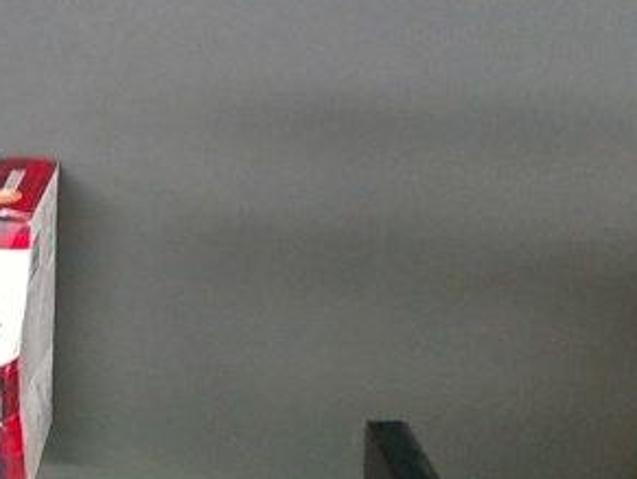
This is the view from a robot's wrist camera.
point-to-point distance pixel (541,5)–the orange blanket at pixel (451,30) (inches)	not in frame
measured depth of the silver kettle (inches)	silver kettle not visible
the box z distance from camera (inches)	19.3
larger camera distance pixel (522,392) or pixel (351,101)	pixel (522,392)
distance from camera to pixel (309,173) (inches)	22.7
